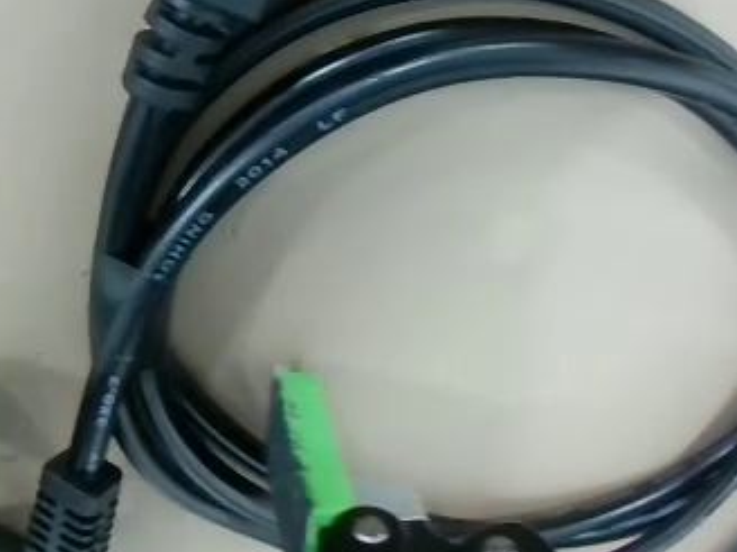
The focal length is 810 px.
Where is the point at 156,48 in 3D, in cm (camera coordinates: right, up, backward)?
(-3.0, 3.1, -10.7)

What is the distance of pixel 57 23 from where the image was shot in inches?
4.65

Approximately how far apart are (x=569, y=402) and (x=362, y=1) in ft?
0.337

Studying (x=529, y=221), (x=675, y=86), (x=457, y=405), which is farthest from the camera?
(x=457, y=405)

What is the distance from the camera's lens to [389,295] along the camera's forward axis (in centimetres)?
15.5

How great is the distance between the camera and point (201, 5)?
4.07 inches

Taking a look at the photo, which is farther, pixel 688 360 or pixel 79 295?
pixel 688 360

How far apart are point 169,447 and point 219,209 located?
0.174ft

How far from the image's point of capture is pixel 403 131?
138mm

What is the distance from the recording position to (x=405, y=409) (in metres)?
0.170

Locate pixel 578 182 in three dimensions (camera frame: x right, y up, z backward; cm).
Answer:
(4.0, 1.7, -14.9)

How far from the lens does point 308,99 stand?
0.119 meters

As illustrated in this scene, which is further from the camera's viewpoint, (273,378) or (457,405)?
(457,405)

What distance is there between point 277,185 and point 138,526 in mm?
91

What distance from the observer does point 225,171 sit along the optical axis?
12.0 centimetres

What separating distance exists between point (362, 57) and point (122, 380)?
6.6 centimetres

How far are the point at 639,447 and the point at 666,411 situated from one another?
1.2 cm

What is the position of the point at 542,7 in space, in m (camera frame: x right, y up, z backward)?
(0.029, 0.045, -0.129)

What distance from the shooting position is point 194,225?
4.80 inches

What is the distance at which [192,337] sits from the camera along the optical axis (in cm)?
15.2

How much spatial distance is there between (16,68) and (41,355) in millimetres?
57

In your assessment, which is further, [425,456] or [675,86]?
[425,456]

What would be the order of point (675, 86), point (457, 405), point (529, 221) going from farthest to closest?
1. point (457, 405)
2. point (529, 221)
3. point (675, 86)
